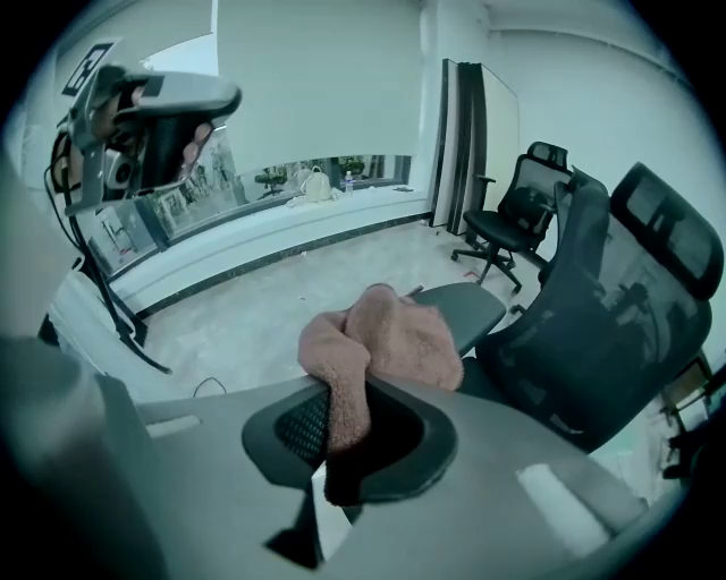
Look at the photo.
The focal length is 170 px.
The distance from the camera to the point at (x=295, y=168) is 1.410 meters.
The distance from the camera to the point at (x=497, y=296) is 1.171 meters.
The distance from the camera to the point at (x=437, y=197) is 1.724 meters.
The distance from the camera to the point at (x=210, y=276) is 1.220 meters.
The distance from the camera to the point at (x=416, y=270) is 1.388 meters.
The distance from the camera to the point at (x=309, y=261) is 1.494 meters.
